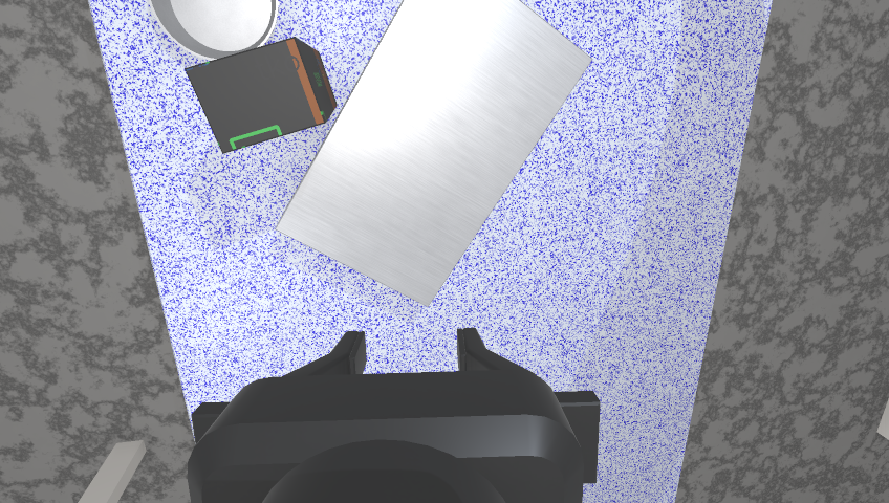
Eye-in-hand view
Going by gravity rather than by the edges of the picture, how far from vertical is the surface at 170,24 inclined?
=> 16 deg
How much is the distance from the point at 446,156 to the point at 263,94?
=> 16.1 cm
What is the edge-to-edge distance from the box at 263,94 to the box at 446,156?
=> 0.4 cm
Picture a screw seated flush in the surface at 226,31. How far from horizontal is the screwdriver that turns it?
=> 90 deg
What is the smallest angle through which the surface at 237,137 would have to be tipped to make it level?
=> 0 deg
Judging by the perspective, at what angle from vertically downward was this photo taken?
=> 22 deg
